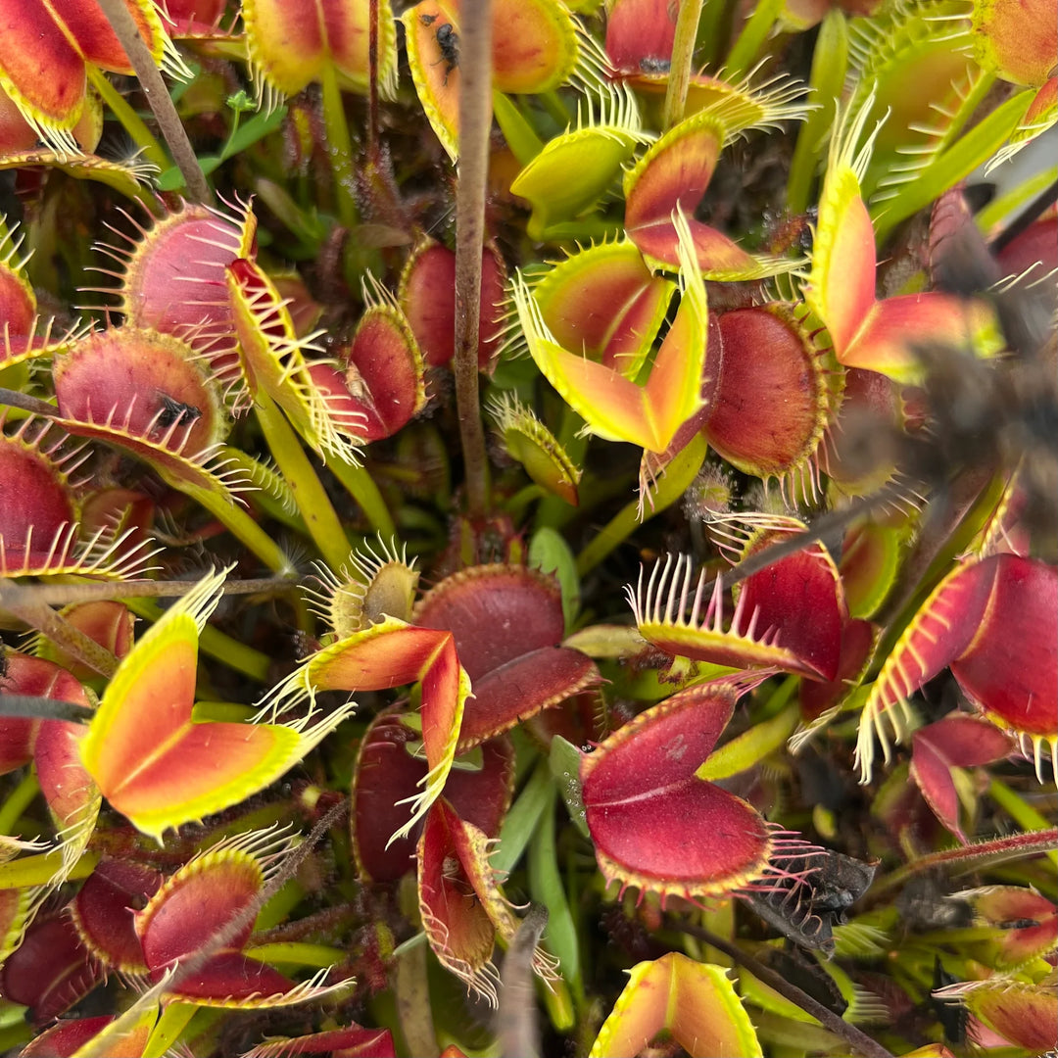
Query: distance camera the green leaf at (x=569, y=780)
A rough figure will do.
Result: Close to 17 cm.
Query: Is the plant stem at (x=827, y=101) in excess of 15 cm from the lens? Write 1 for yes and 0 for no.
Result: 1
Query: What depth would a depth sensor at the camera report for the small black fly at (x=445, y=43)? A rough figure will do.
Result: The camera is 18 cm from the small black fly at (x=445, y=43).
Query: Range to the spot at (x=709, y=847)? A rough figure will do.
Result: It's about 16 cm away.
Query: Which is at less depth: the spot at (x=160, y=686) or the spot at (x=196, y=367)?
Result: The spot at (x=160, y=686), by the look of it.
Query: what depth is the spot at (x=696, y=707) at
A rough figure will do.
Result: The spot at (x=696, y=707) sits about 16 cm away.
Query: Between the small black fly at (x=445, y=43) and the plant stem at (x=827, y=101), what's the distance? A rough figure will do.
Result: Best guess: 6 cm.
